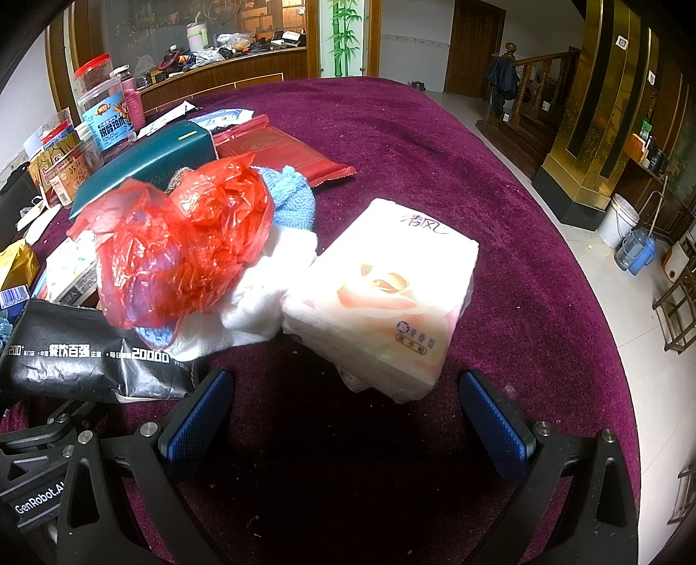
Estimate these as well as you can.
[request] distance from camera to pixel x=385, y=81? Roughly is fine.
[reply] 48 centimeters from the camera.
[request] What's the z-distance of the red plastic bag at x=183, y=243 from the camera? Roughly is fine.
[reply] Somewhere near 6 centimeters.
[request] If you measured from the camera, would the white rose-print tissue pack at x=383, y=291 or the red flat packet at x=279, y=152 be closer?
[reply] The white rose-print tissue pack, by the look of it.
[request] Please identify which of the purple tablecloth at x=435, y=152 and pixel x=368, y=291 is nearest the camera.
[reply] Pretty sure it's pixel x=368, y=291.
[request] What's the camera's distance to pixel x=472, y=84? Roughly is fine.
[reply] It's roughly 313 centimeters from the lens.
